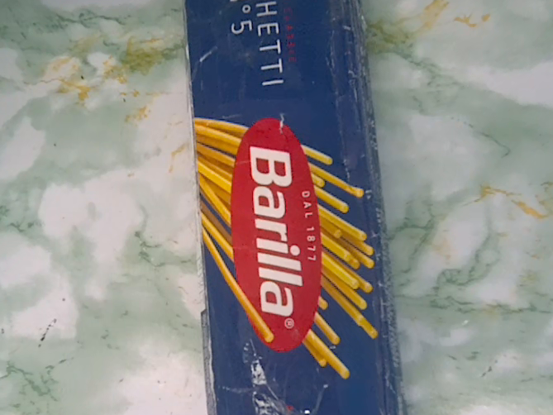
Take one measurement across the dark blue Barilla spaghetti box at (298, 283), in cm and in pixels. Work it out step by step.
Physical span ≈ 6.5 cm
Opposite edges: (206, 293), (386, 275)
Apparent span = √((386 - 206)² + (293 - 275)²) = 181 px
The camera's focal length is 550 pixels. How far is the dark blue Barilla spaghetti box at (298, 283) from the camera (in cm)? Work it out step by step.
Distance from the camera = focal length · physical span / apparent span = 550 · 6.5 / 181 = 19.8 cm
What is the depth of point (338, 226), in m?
0.202
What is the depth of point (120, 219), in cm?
26.6
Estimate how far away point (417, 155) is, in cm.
23.2
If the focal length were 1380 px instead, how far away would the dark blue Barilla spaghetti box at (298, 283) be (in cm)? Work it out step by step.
Distance from the camera = focal length · physical span / apparent span = 1380 · 6.5 / 181 = 49.6 cm
